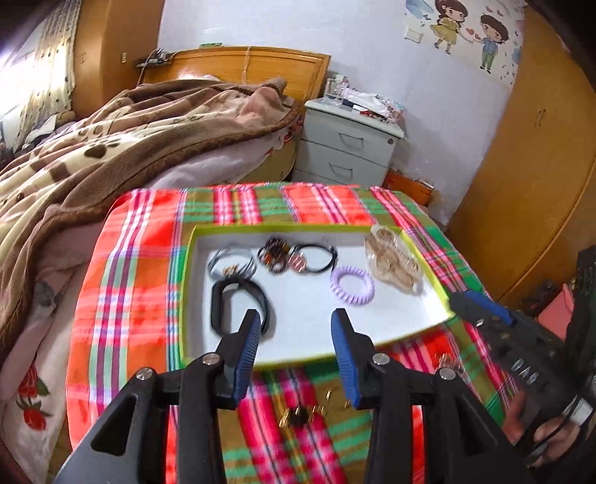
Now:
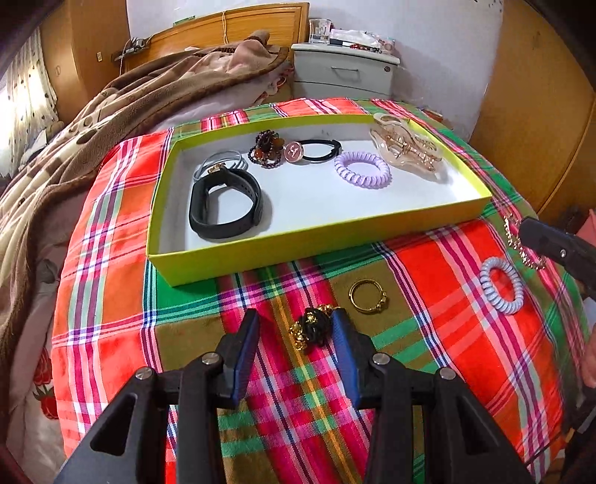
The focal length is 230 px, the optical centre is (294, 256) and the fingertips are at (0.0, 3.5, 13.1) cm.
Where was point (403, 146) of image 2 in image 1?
[390, 266]
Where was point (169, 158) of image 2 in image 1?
[185, 240]
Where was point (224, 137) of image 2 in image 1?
[238, 232]
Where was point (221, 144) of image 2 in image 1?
[233, 237]
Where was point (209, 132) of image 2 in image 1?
[223, 219]
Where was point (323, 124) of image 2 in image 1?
[326, 233]
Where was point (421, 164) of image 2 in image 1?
[402, 281]
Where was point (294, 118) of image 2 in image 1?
[301, 223]
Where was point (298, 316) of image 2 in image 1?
[290, 407]
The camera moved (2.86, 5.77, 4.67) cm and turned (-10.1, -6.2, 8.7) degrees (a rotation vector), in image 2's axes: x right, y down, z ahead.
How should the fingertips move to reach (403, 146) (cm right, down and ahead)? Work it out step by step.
In image 1: (390, 266)
Lens distortion: too large to triangulate
Depth by eye: about 19.0 cm
Right of the camera: about 10.8 cm
Down from the camera: about -10.9 cm
Offset = (right, down, depth) - fingertips = (10.8, -10.9, 19.0) - (0.0, 3.5, 13.1) = (10.8, -14.4, 5.9) cm
Between the fingers? no
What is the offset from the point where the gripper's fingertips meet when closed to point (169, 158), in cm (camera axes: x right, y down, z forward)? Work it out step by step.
In image 1: (185, 240)
Lens distortion: too large to triangulate
Depth by eye: about 16.9 cm
Right of the camera: about -11.2 cm
Down from the camera: about -8.7 cm
Offset = (right, down, depth) - fingertips = (-11.2, -8.7, 16.9) - (0.0, 3.5, 13.1) = (-11.2, -12.2, 3.8) cm
Between the fingers? no
